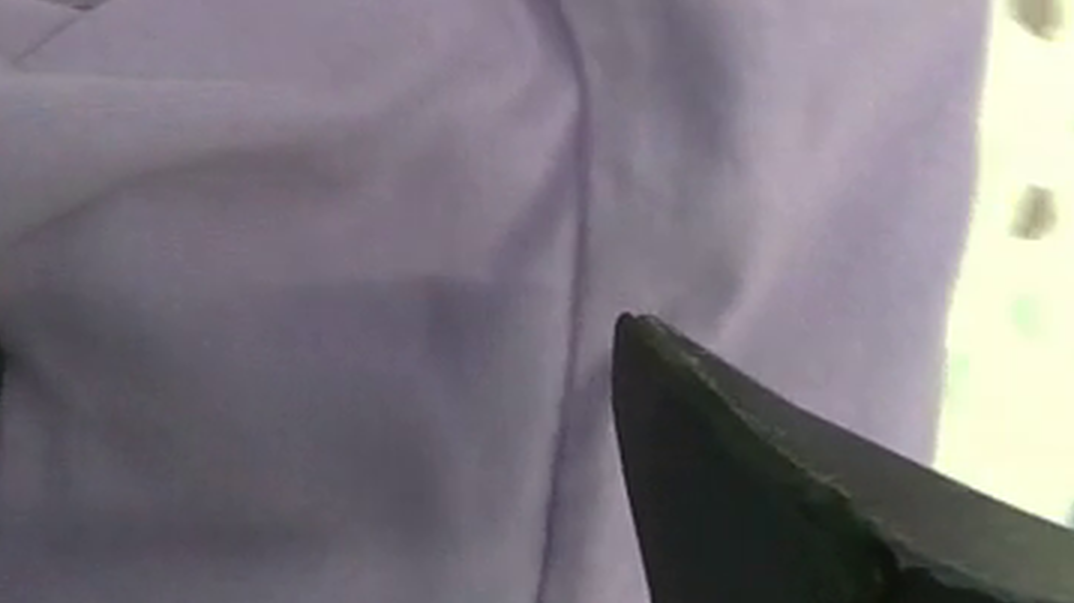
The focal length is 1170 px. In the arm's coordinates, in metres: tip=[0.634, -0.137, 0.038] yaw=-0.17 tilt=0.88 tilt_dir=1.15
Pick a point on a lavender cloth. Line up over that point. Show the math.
Lavender cloth: at (502, 73)
Spot straight below the gripper: (280, 322)
Error right in the image ≈ 0.033 m
Error up in the image ≈ 0.035 m
Image right, in the arm's axes = (cos(yaw), sin(yaw)) = (cos(-0.17), sin(-0.17)) = (0.986, -0.169)
Image up, in the arm's axes = (-sin(yaw), cos(yaw)) = (0.169, 0.986)
Move = error right · image right + error up · image up = 0.033 · (0.986, -0.169) + 0.035 · (0.169, 0.986) = (0.038, 0.029) m
Target = tip + move = (0.634, -0.137) + (0.038, 0.029) = (0.672, -0.108) m
Distance to move = √(0.038² + 0.029²) = 0.048 m
Lined up already (within 0.02 m)? 0.048 ≥ 0.02, so no
